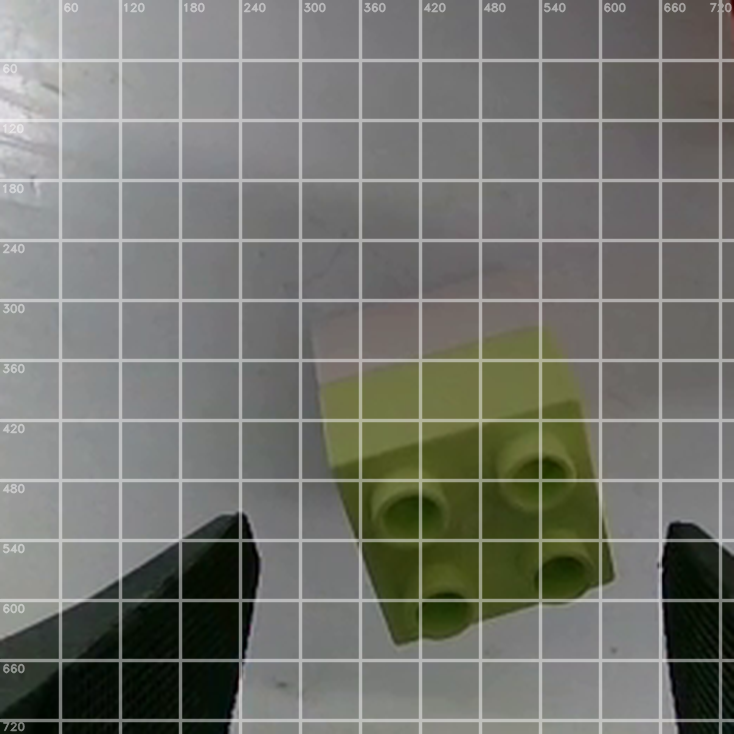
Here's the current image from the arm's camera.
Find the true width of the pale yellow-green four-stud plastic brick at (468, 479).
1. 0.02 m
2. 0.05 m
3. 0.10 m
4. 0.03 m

4

